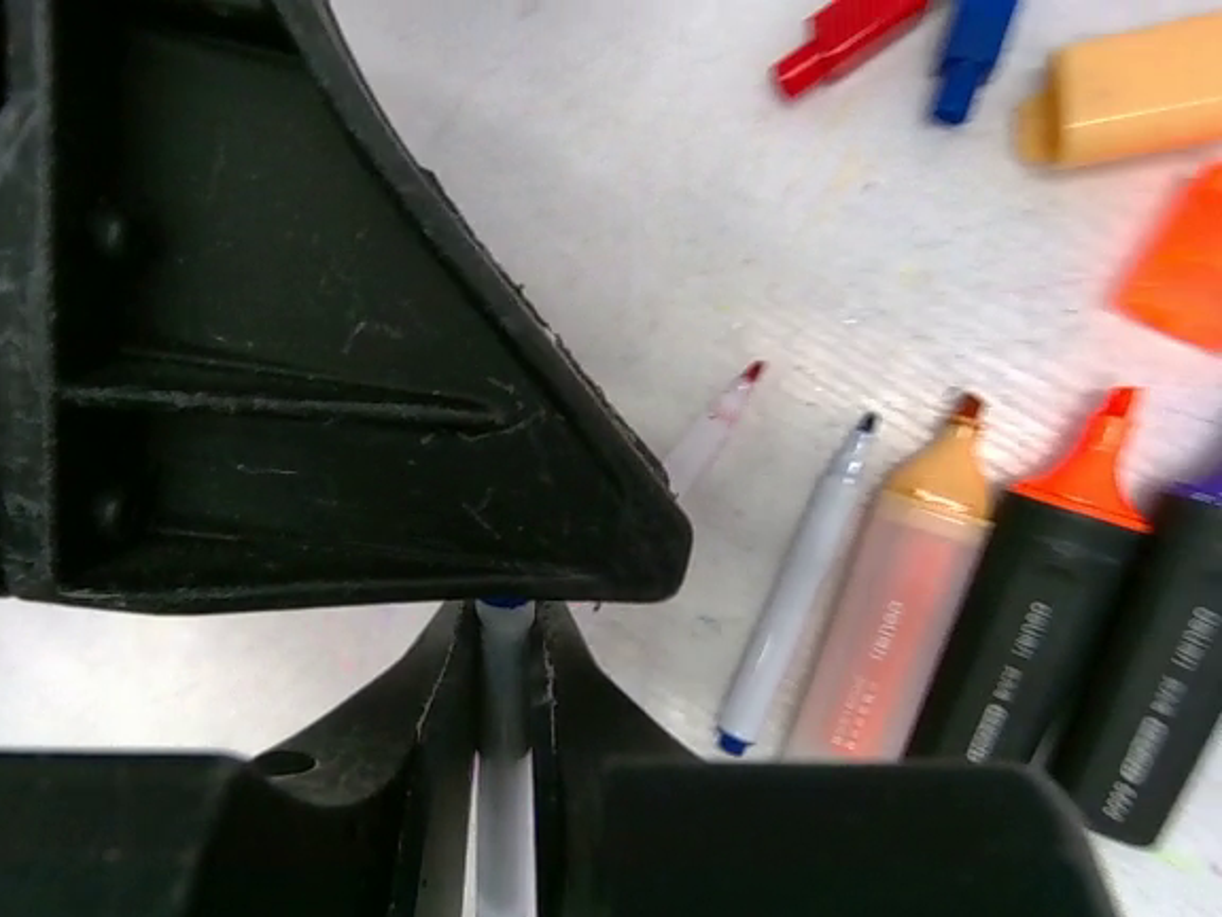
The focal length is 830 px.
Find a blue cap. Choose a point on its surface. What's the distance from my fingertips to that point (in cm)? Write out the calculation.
Where the fingertips would meet: at (508, 614), depth ≈ 14.9 cm
Blue cap: at (955, 94), depth ≈ 17.6 cm
Forward = object depth − fingertip depth = 17.6 − 14.9 = 2.7 cm
Right of the fingertips ≈ 9.5 cm
Down from the fingertips ≈ -10.8 cm
Total distance = √(forward² + right² + down²) = √(2.7² + 9.5² + (-10.8)²) = 14.6 cm
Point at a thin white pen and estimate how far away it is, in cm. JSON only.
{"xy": [832, 508], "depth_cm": 19.3}
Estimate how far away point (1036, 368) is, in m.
0.18
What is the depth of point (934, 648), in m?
0.18
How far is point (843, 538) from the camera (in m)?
0.20
